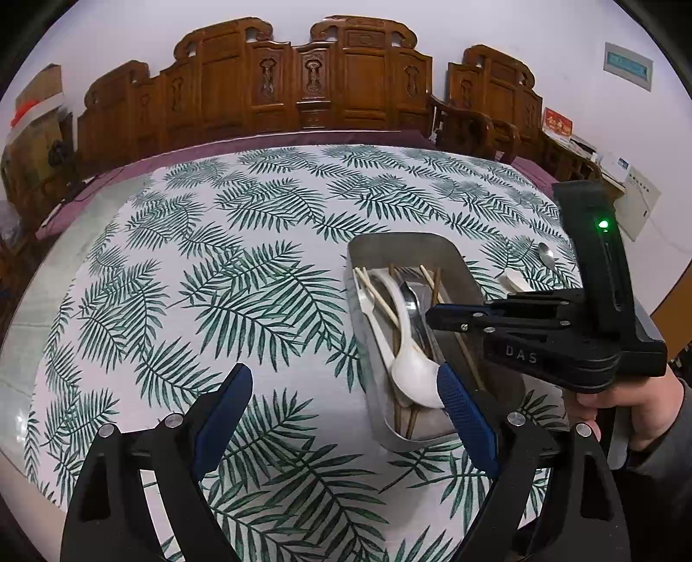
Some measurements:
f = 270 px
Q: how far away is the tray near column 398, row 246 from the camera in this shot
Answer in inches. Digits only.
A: 11.6
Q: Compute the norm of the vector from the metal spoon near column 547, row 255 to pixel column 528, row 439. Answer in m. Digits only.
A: 0.419
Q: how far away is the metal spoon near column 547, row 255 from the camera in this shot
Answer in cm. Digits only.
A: 35.1
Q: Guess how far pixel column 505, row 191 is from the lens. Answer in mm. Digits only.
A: 536
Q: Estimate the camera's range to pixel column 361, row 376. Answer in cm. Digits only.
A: 23.3
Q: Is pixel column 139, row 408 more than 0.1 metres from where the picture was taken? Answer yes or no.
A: yes
